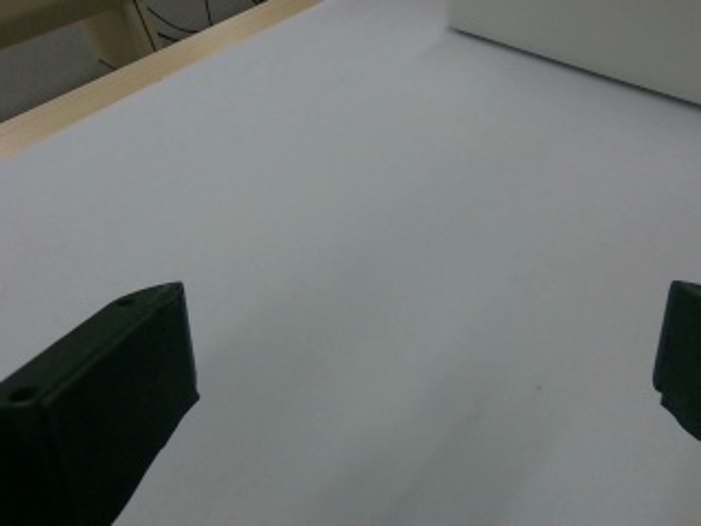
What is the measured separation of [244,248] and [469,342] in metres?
0.13

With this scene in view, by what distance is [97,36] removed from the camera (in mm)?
1688

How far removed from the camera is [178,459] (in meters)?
0.18

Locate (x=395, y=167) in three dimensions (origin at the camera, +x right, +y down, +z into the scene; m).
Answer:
(0.028, -0.058, 0.286)

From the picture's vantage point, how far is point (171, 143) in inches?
12.91

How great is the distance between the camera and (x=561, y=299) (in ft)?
0.69

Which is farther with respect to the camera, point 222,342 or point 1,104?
point 1,104

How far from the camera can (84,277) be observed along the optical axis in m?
0.25

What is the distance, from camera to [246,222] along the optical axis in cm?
26.8

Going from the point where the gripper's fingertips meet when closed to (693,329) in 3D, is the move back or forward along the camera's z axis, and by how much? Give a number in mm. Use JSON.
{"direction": "back", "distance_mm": 31}

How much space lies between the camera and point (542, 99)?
1.042ft

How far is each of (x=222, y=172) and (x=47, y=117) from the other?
0.20 m

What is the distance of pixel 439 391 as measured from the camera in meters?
0.19

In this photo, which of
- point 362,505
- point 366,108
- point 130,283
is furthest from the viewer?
point 366,108

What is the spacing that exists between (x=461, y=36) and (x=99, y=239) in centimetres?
31.2

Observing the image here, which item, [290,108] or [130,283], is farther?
[290,108]

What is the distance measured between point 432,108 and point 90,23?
176.2 cm

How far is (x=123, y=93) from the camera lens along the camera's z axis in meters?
0.42

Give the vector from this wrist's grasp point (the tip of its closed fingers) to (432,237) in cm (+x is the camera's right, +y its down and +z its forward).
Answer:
(2.5, -2.1, 13.3)

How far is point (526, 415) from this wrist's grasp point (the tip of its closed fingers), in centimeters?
9.8

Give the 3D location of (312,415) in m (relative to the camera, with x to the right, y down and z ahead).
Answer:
(-0.015, 0.060, 0.190)

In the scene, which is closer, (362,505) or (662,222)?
(362,505)

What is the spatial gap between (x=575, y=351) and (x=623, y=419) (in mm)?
32

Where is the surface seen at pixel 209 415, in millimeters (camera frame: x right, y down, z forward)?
(-56, 61, 196)

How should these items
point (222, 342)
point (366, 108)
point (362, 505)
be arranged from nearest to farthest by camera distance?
point (362, 505) < point (222, 342) < point (366, 108)

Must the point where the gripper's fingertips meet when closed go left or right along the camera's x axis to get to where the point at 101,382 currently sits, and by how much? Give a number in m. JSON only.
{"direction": "left", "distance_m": 0.052}

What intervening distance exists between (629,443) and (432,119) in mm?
225
